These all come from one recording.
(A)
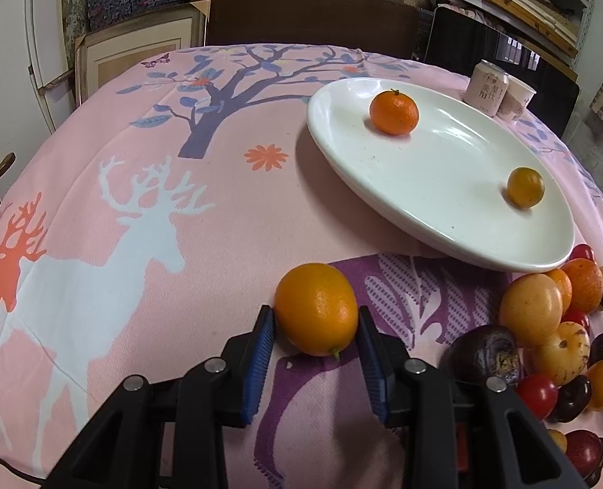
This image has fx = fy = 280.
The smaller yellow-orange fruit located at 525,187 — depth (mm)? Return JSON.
{"result_mm": 172}
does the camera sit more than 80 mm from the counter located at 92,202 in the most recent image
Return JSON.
{"result": true}
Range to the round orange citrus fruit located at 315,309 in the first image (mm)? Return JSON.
{"result_mm": 102}
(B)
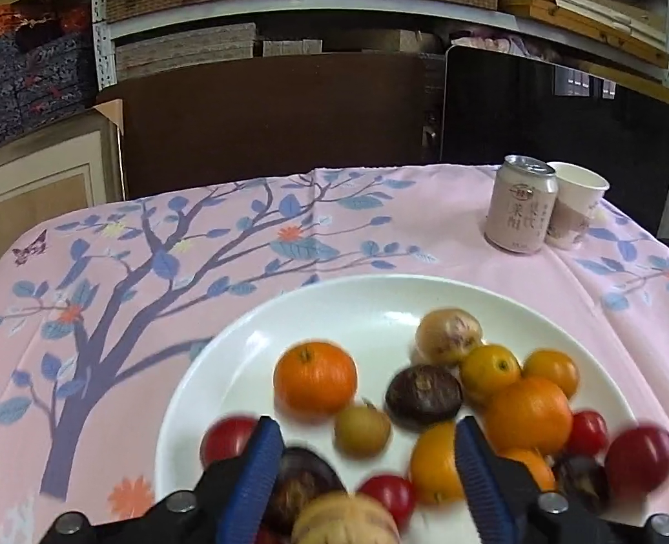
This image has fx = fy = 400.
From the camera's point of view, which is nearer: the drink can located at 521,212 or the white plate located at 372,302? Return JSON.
{"result": "white plate"}
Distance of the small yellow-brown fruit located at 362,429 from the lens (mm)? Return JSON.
{"result_mm": 182}
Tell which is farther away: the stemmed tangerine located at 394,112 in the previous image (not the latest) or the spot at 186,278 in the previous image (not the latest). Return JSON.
{"result": "stemmed tangerine located at 394,112 in the previous image (not the latest)"}
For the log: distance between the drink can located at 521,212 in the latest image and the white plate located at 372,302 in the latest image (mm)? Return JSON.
{"result_mm": 192}
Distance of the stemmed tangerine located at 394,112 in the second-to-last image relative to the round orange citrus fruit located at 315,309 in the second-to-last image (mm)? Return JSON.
{"result_mm": 188}
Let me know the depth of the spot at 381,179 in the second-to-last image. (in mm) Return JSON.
{"result_mm": 187}
